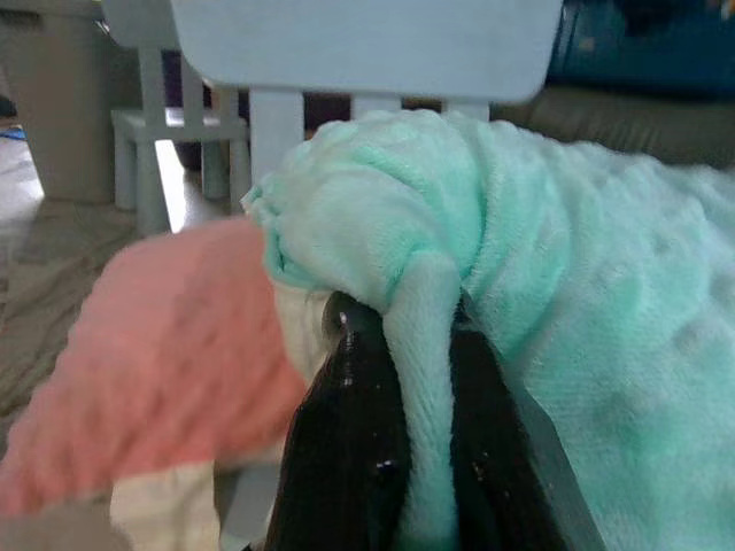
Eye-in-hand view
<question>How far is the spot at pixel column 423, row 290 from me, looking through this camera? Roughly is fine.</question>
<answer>Approx. 72 mm</answer>
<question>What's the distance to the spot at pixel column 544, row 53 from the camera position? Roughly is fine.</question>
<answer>Approx. 460 mm</answer>
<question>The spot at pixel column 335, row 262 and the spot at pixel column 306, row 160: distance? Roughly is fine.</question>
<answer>Approx. 48 mm</answer>
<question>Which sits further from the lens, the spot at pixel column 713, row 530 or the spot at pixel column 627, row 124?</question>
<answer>The spot at pixel column 627, row 124</answer>
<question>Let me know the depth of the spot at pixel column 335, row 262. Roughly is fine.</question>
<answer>Approx. 91 mm</answer>
